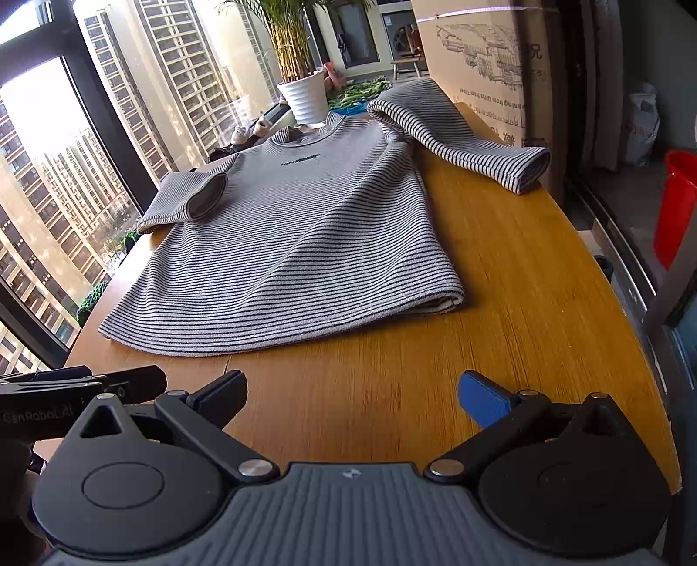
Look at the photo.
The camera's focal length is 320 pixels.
[INFO] the grey striped long-sleeved shirt at 304,243 distance to camera: 10.0 inches
[INFO] farther one between the point at 210,339 and the point at 407,396: the point at 210,339
[INFO] the point at 131,238 to the grey striped long-sleeved shirt at 304,243 dist: 40.6 inches
[INFO] depth to the point at 131,238: 37.4 inches
[INFO] measured depth of the point at 626,362: 5.4 inches
[INFO] estimated 3D distance, the point at 450,308 to the point at 220,297: 7.3 inches
[INFO] larger camera distance the point at 110,114 or the point at 220,297: the point at 110,114
[INFO] the point at 450,308 observed depth: 7.8 inches
